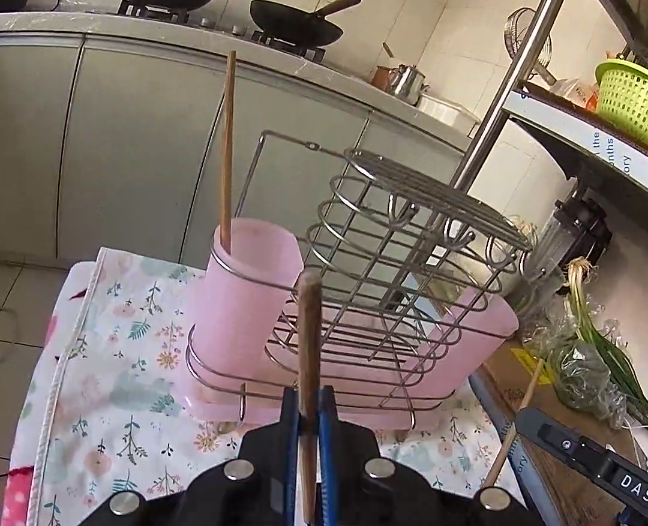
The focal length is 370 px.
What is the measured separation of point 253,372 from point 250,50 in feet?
2.578

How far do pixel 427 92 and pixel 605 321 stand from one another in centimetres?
105.8

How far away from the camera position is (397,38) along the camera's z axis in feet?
4.383

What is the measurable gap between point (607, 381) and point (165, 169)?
3.478 feet

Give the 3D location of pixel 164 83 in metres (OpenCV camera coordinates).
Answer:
(-0.373, -0.445, 0.756)

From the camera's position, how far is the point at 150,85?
747mm

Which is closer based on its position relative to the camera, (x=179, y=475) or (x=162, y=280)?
(x=179, y=475)

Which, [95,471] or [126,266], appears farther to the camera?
[126,266]

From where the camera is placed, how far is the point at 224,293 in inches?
8.82

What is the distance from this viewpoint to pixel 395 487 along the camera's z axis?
0.067 metres

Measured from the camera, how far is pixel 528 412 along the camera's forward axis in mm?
190

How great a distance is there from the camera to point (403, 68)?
3.794 feet

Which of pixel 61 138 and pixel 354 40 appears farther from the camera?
pixel 354 40

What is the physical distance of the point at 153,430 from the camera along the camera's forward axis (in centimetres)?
25.4

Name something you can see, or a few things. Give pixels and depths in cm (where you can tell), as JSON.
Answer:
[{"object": "brown wooden chopstick", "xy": [309, 330], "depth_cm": 9.4}, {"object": "wire utensil rack", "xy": [390, 282]}, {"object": "floral cloth", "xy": [120, 378], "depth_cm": 26.7}]

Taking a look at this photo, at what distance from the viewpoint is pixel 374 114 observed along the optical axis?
0.968m

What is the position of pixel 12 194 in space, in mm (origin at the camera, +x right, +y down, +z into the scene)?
(-854, -225, 744)

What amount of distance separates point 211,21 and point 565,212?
129.0cm
